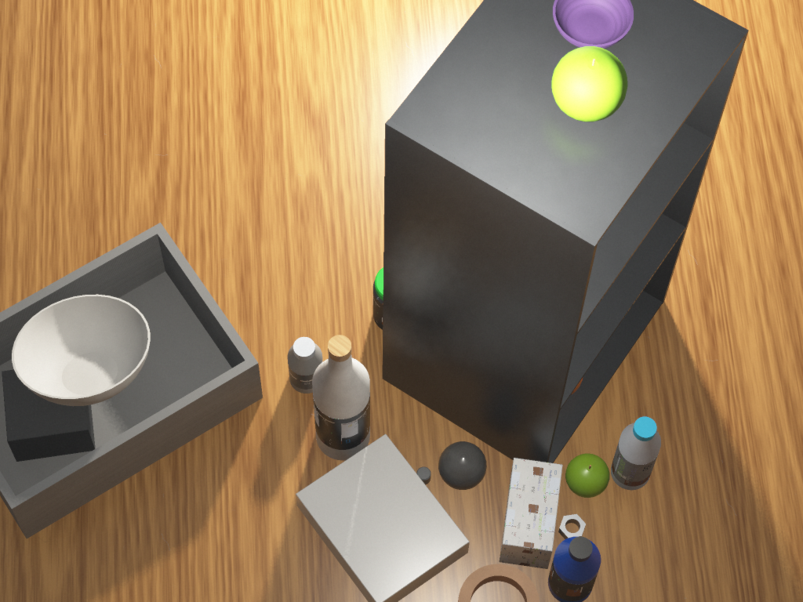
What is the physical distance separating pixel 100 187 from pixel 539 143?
0.97m

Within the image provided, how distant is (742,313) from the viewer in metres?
2.78

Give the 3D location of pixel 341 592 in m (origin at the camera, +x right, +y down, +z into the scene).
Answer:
(-0.081, 0.395, 2.589)

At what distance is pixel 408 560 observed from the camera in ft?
8.40

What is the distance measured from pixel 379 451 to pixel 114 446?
1.184ft

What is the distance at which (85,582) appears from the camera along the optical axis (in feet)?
8.50

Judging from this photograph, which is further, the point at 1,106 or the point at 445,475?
the point at 1,106

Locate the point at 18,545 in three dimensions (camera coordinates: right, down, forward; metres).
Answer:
(-0.522, 0.333, 2.612)

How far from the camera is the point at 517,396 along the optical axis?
8.158 ft

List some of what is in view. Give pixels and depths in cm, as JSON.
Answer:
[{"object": "box", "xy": [531, 513], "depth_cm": 256.1}]

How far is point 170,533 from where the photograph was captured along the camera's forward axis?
262.3 cm

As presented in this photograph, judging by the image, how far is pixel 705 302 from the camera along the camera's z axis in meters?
2.79

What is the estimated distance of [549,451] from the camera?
2.57 meters

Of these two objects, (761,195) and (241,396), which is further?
(761,195)

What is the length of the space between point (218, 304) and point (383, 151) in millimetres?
352

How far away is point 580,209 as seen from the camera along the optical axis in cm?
205.9

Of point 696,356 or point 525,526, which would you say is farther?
point 696,356

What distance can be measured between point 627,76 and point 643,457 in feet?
2.05
